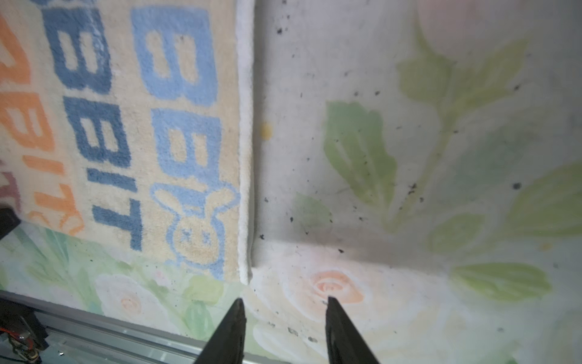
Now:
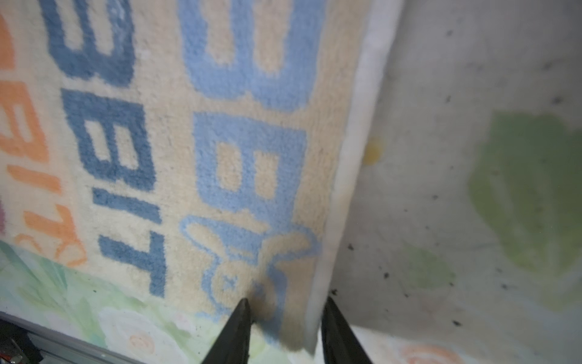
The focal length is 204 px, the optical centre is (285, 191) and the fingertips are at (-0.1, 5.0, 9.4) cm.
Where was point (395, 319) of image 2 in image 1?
[304, 254]
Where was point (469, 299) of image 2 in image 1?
[343, 231]
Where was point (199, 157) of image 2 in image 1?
[158, 140]
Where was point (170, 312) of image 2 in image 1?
[151, 271]
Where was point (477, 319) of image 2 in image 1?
[352, 245]
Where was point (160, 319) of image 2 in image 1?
[144, 279]
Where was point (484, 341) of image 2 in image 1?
[359, 262]
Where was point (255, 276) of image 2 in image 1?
[203, 227]
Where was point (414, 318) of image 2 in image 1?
[315, 251]
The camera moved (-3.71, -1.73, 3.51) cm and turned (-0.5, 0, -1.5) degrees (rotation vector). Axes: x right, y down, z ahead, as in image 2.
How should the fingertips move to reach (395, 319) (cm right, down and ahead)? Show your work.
Same point in image 1: (304, 254)
Lens distortion: small
Corrected for the turn = (304, 254) rotated by (0.5, 0, 1.5) degrees = (302, 253)
Parallax in x = 302 - 395 = -93 px
Pixels from centre = 302 - 285 = 17 px
Depth = (focal length * move right - pixels from centre * move ahead) / parallax = (204 * (-3.71) - 17 * 3.51) / (-93) = (-756.84 - 59.67) / (-93) = -816.51 / (-93) = 8.8 cm
Right of the camera: about 4.8 cm
Down from the camera: about 5.1 cm
From the fingertips = (right, down, depth) - fingertips = (4.8, 5.1, 8.8) - (-0.1, 5.0, 9.4) = (4.9, 0.1, -0.6) cm
Between the fingers? maybe
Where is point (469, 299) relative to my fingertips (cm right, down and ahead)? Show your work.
Same point in image 1: (343, 231)
Lens distortion: small
Corrected for the turn = (343, 231) rotated by (0.5, 0, 1.5) degrees = (342, 231)
Parallax in x = 342 - 469 = -127 px
Pixels from centre = 342 - 285 = 57 px
Depth = (focal length * move right - pixels from centre * move ahead) / parallax = (204 * (-3.71) - 57 * 3.51) / (-127) = (-756.84 - 200.07) / (-127) = -956.91 / (-127) = 7.5 cm
Right of the camera: about 6.8 cm
Down from the camera: about 3.7 cm
From the fingertips = (right, down, depth) - fingertips = (6.8, 3.7, 7.5) - (-0.1, 5.0, 9.4) = (6.9, -1.3, -1.9) cm
Between the fingers? no
